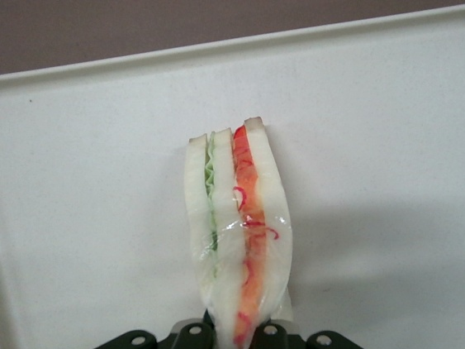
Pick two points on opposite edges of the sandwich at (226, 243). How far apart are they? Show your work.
Actual span ≈ 4.6 cm
Edges: (191, 251), (291, 230)
Span in the image = √((291 - 191)² + (251 - 230)²) = 102 px
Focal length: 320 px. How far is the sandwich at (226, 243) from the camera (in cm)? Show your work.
Distance from the camera = focal length × actual span / span in the image = 320 × 4.6 / 102 = 14.4 cm
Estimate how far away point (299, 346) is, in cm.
11.4
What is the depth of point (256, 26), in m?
0.209
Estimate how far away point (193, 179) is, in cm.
16.6
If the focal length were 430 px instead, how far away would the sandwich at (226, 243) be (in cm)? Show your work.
Distance from the camera = focal length × actual span / span in the image = 430 × 4.6 / 102 = 19.4 cm
